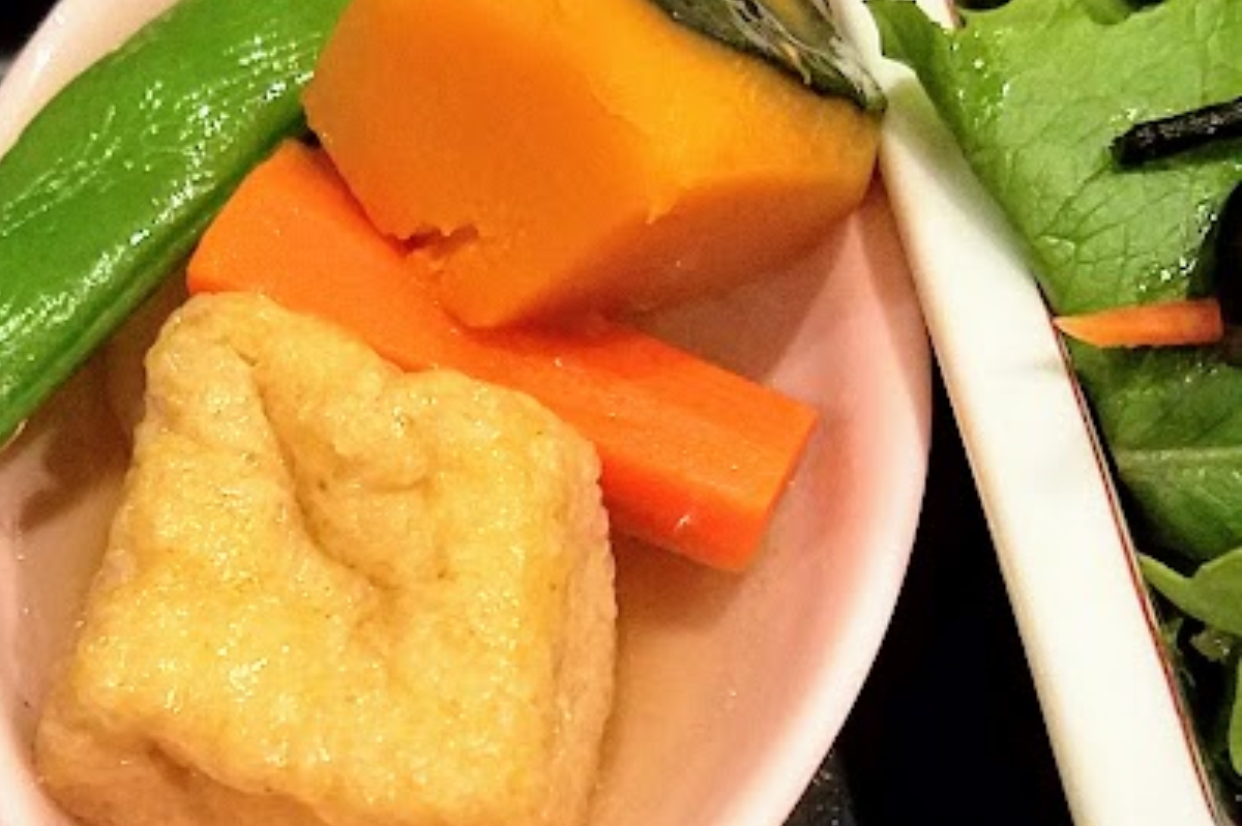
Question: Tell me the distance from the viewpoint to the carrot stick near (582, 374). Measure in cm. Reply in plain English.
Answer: The camera is 34.6cm from the carrot stick near (582, 374).

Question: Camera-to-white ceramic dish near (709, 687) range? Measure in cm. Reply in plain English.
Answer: Its depth is about 34.8cm.

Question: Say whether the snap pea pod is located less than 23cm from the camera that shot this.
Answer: no

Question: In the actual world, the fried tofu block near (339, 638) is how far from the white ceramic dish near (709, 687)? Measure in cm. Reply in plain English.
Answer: Roughly 4.3cm.

